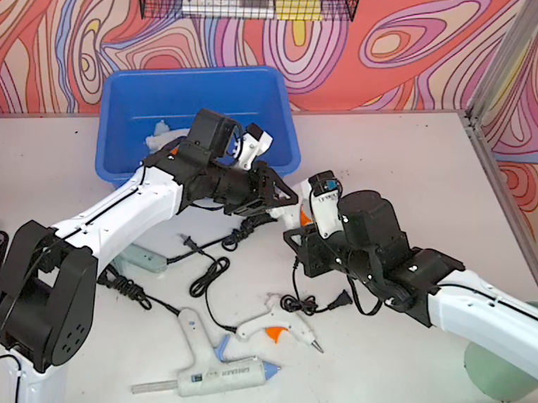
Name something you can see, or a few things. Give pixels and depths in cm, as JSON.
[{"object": "small mint glue gun", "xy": [161, 130], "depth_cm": 116.3}, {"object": "blue plastic storage box", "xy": [140, 100], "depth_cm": 116.5}, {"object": "clear box in basket", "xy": [195, 4], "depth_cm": 83.8}, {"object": "large mint glue gun", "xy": [144, 257], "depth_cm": 96.0}, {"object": "large white blue glue gun", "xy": [211, 373], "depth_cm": 81.0}]
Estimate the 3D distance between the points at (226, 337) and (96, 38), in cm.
67.3
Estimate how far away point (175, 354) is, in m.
0.879
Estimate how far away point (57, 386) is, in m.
0.582
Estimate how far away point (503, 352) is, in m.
0.518
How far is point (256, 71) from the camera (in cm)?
116.5
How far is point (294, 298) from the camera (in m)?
0.867
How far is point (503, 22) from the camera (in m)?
1.083
